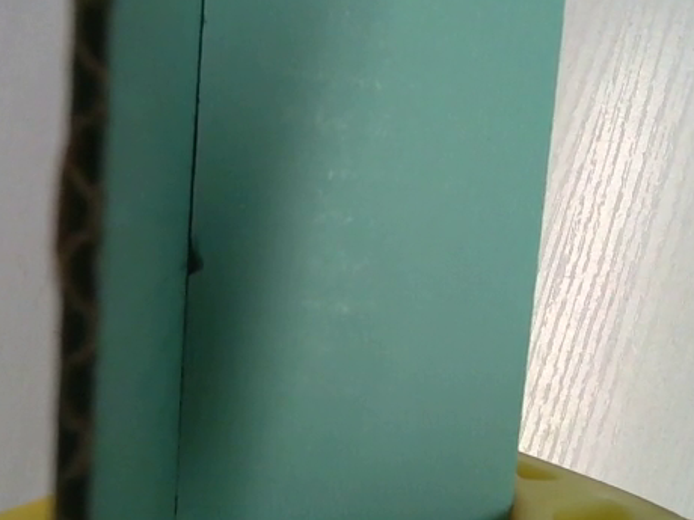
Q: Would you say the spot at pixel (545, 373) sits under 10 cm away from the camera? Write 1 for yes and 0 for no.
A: 0
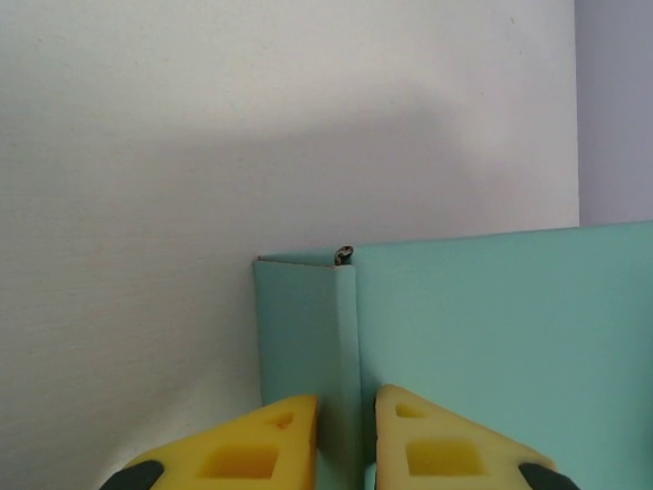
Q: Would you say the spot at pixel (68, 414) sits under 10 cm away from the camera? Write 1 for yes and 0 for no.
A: 1
